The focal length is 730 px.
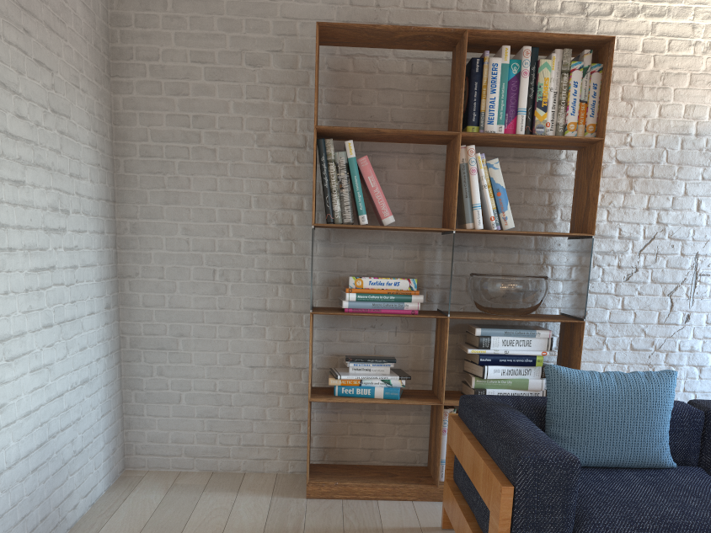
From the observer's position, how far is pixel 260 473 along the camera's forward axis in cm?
391

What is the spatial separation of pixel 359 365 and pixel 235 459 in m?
0.92

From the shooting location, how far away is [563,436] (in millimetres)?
2806

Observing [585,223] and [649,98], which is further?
[649,98]

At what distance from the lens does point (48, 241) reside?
9.59ft

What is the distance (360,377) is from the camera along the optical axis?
141 inches

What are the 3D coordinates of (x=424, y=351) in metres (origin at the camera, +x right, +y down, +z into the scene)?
(0.37, 0.45, 3.94)

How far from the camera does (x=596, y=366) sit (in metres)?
3.97

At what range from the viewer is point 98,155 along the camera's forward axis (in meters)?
3.60

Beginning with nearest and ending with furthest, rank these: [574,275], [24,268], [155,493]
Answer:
[24,268]
[155,493]
[574,275]

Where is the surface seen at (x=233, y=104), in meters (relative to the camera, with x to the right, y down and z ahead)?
(-0.60, -0.78, 3.88)

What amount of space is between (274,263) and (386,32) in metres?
1.20

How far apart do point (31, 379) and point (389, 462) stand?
199cm

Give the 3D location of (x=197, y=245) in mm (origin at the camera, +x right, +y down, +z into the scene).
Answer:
(-813, -102, 3886)

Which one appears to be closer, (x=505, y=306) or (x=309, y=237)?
(x=505, y=306)

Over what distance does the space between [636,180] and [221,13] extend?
2227 mm

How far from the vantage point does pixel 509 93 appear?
3.60 m

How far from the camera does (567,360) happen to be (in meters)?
3.72

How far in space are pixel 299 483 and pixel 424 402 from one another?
824 mm

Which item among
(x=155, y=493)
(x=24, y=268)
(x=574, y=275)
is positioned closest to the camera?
(x=24, y=268)

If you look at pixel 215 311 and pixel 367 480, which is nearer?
pixel 367 480

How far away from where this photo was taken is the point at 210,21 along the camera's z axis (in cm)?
387

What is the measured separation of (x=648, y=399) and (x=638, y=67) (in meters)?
1.88
